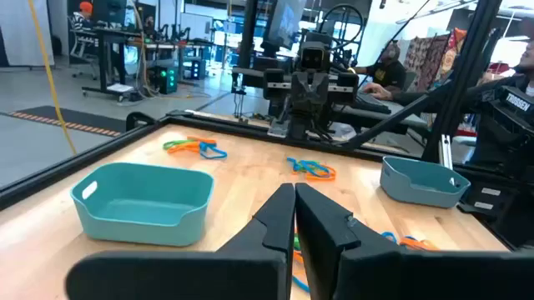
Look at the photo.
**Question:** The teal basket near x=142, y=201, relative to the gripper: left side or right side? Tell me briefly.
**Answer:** From what I can see, left.

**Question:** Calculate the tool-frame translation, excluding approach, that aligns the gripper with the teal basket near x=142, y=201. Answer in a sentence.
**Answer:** It's 19.4 cm left and 14.3 cm down in the gripper's frame.

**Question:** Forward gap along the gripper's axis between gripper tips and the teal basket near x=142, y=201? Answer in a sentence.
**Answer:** That'd be 24.4 cm.

